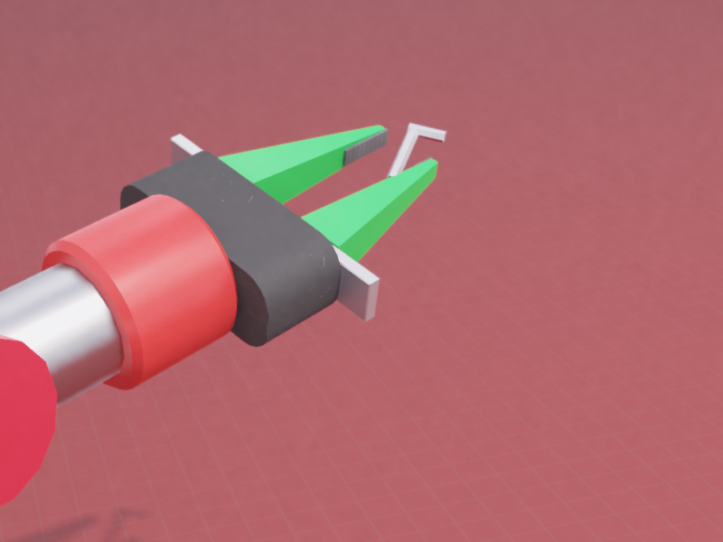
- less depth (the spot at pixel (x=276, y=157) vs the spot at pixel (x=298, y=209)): spot at pixel (x=276, y=157)
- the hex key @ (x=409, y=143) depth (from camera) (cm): 61.7
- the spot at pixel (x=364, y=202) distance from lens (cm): 56.9
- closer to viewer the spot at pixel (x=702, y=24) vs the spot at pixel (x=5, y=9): spot at pixel (x=702, y=24)
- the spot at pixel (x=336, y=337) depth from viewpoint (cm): 126.3
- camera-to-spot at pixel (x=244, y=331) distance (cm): 53.3
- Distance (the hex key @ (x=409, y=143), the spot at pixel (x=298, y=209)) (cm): 104.9
